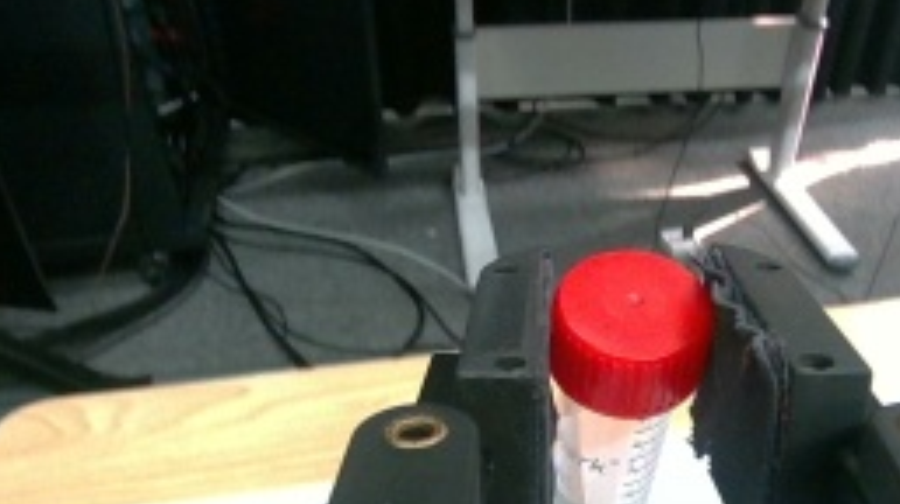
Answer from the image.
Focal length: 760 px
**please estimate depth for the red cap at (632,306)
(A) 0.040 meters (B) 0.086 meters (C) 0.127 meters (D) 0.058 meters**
B

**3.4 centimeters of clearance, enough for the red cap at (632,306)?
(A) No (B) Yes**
B

